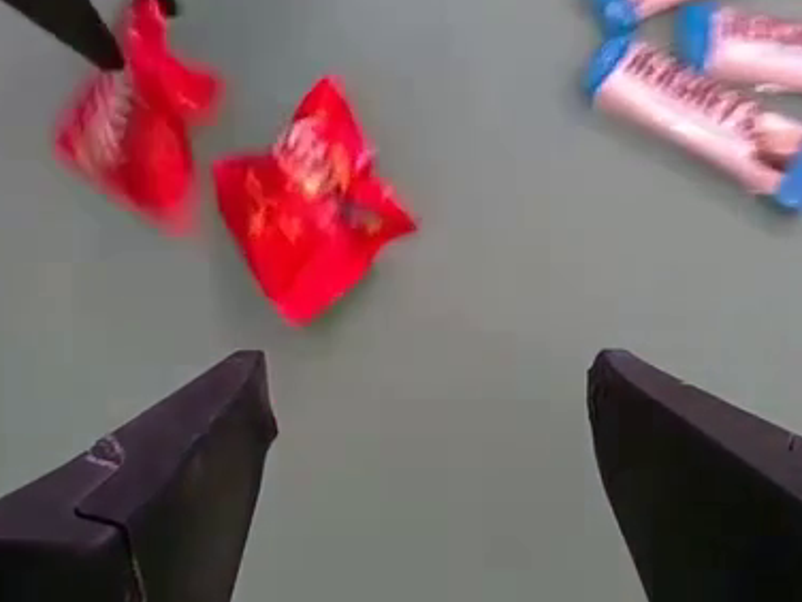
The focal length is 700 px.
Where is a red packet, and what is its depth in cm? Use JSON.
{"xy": [316, 214], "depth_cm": 24.5}
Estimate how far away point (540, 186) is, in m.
0.26
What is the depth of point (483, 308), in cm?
25.1
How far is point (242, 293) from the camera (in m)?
0.26
